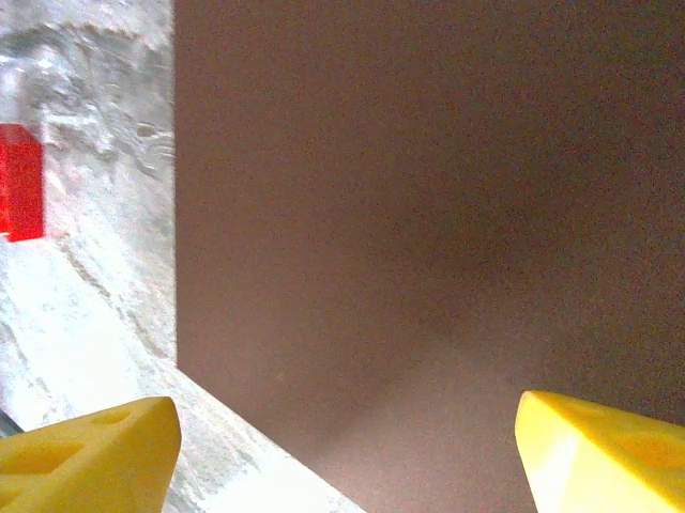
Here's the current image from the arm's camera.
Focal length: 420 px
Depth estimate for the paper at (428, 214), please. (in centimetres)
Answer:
10.7
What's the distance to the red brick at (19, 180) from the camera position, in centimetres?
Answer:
24.1
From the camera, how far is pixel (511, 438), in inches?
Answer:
4.2
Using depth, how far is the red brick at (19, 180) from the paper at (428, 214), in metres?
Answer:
0.251
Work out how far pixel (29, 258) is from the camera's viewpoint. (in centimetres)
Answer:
29.7
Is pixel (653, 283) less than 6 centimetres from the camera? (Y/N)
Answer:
N.
